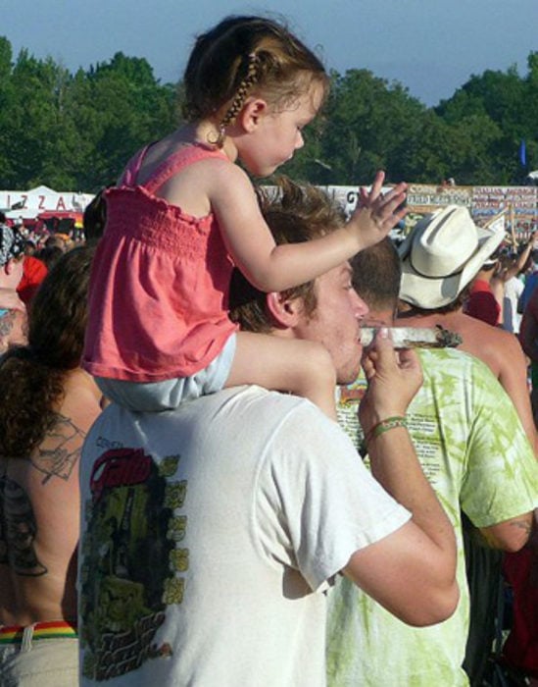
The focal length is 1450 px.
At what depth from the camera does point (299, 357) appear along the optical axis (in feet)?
9.98

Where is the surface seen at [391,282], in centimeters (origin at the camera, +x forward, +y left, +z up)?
(394, -33, 17)

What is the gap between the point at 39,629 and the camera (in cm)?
363

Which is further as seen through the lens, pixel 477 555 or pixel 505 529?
pixel 477 555

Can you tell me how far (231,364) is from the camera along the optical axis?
2.98m

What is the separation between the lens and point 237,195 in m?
3.23

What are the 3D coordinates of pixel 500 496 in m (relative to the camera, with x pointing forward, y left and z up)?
(3.50, -0.56, -0.37)

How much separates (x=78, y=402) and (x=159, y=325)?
79 cm

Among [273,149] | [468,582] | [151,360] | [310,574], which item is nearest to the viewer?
[310,574]

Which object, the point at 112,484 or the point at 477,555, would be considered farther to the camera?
the point at 477,555

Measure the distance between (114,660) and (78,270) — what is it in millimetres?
1464

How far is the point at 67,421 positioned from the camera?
12.3 ft

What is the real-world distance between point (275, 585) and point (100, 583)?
36 centimetres

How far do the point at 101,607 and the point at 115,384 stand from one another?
522 millimetres

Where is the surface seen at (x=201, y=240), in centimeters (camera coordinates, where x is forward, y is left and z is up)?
(320, 15, 23)

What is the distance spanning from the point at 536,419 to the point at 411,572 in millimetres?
5709

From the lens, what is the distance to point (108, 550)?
8.54 ft

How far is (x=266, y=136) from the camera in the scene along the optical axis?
11.5 ft

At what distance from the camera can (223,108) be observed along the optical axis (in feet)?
11.2

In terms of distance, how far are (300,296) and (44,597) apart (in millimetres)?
1159

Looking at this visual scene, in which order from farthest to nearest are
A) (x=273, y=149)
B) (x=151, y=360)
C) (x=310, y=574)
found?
1. (x=273, y=149)
2. (x=151, y=360)
3. (x=310, y=574)

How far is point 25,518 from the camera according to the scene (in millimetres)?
3688
